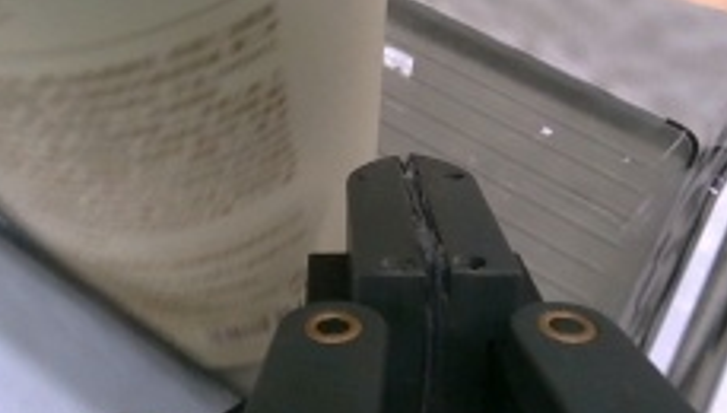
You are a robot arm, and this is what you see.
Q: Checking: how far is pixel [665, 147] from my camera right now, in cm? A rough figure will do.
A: 22 centimeters
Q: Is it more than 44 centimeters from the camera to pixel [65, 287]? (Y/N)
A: N
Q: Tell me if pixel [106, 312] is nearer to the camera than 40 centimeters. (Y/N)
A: Y
